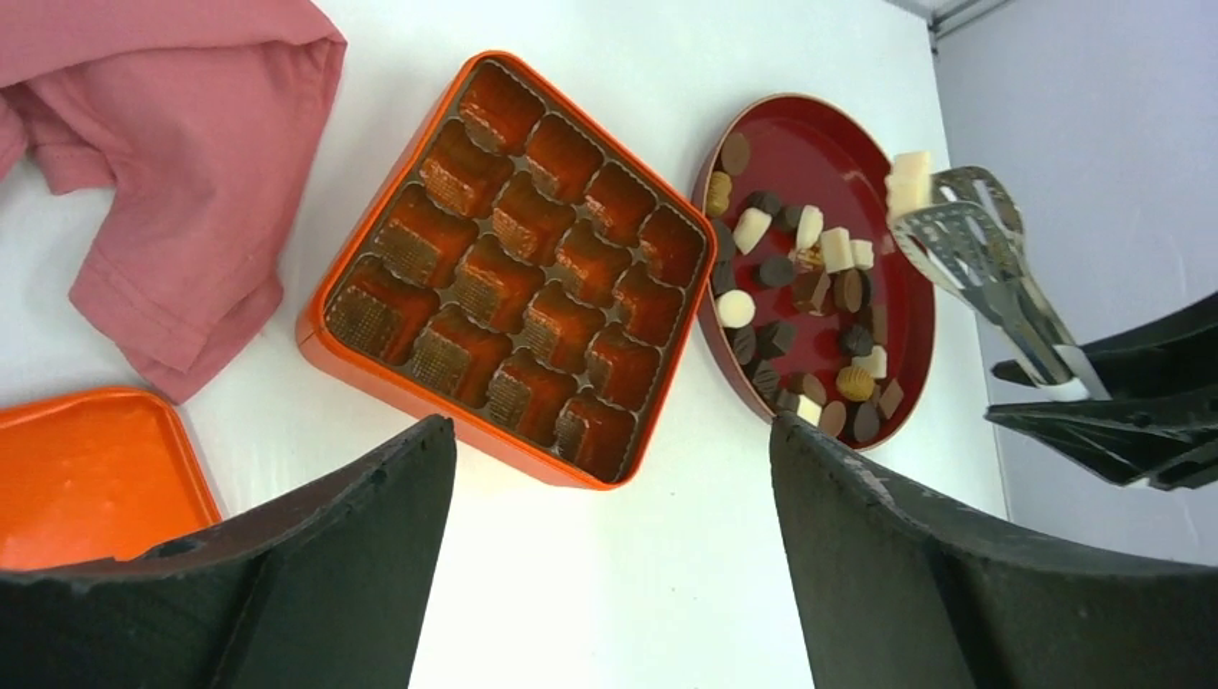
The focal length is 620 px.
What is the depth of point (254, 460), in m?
0.287
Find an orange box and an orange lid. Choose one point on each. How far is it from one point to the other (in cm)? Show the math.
Orange box: at (500, 309), depth ≈ 34.4 cm
Orange lid: at (104, 487), depth ≈ 25.2 cm
Offset in the image plane ≈ 16.5 cm
Depth offset = 34.4 - 25.2 = 9.2 cm
Total distance = √(offset in the image plane² + depth offset²) = √(16.5² + 9.2²) = 18.9 cm
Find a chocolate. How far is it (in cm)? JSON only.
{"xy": [776, 272], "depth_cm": 48.2}
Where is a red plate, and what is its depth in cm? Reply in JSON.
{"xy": [817, 161], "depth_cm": 56.1}
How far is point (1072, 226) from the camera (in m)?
0.694
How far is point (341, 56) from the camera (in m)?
0.299
